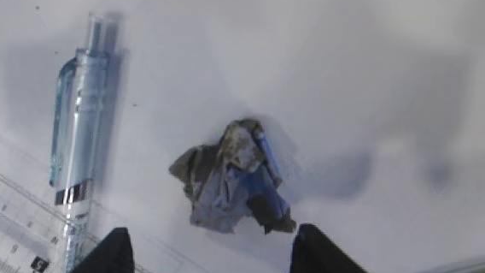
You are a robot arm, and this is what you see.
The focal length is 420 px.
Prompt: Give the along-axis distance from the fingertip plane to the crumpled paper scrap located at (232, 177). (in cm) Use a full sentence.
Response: Along the gripper's pointing direction, the crumpled paper scrap located at (232, 177) lies ahead of the fingertips by 1.6 centimetres.

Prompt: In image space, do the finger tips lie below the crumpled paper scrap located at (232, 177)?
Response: Yes.

